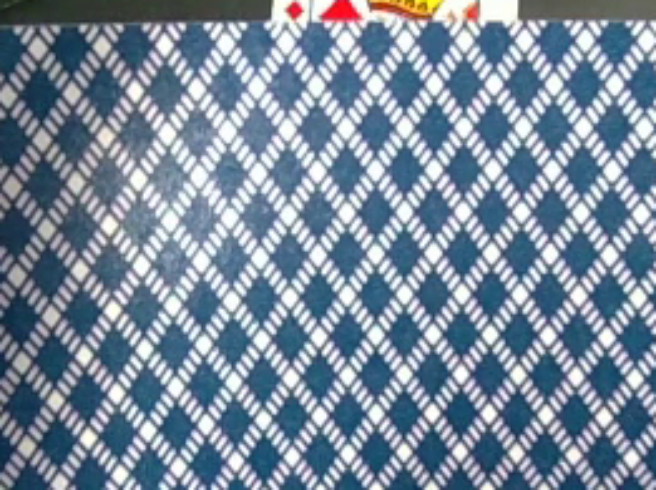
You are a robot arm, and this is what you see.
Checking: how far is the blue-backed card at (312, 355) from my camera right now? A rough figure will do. 0.07 m
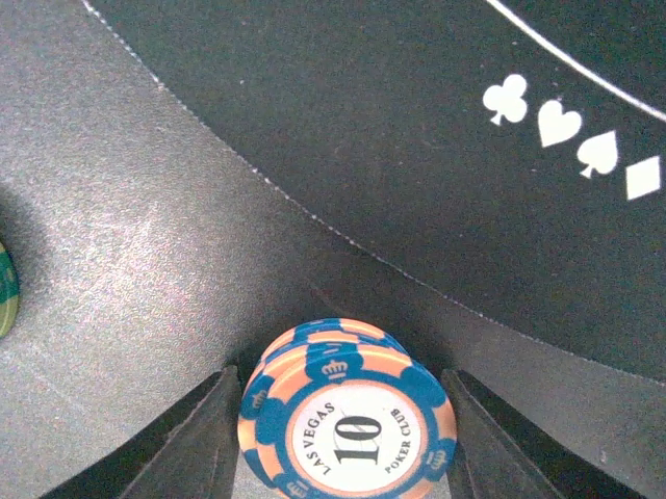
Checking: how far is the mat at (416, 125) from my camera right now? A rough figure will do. 0.08 m
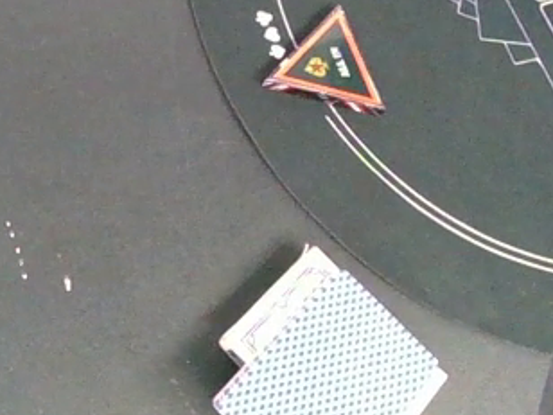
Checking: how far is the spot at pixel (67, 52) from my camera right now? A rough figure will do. 0.36 m
